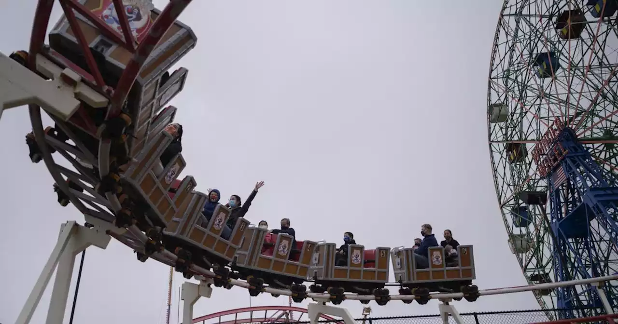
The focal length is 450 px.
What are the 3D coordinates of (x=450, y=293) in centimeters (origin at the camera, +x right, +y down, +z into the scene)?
(332, 309, 1059)

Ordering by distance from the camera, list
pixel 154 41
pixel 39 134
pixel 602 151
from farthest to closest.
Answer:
1. pixel 602 151
2. pixel 39 134
3. pixel 154 41

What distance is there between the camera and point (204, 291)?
9.55m

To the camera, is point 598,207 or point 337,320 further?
point 598,207

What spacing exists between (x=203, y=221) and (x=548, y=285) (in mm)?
8037

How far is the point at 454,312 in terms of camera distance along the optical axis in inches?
409

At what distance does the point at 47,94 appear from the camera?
399 cm

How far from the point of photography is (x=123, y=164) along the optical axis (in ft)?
19.1

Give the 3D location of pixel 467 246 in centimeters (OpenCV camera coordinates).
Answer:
(370, 197, 1059)

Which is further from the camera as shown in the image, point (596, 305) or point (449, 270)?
point (596, 305)

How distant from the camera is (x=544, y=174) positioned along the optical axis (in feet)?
68.2

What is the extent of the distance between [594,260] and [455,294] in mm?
12131

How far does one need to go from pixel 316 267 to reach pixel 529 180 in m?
17.8

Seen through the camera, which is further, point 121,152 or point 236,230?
point 236,230

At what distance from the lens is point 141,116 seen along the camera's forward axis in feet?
18.1

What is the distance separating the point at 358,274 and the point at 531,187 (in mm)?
17090

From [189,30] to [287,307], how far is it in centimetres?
1696

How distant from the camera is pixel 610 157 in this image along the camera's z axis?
19.9m

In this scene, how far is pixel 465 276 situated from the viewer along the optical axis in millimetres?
10500

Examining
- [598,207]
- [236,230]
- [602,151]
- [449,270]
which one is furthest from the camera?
[602,151]

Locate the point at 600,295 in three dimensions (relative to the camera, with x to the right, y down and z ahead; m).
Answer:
(6.95, 3.19, 10.79)

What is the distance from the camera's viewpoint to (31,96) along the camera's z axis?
384cm

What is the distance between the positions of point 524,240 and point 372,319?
19.6m
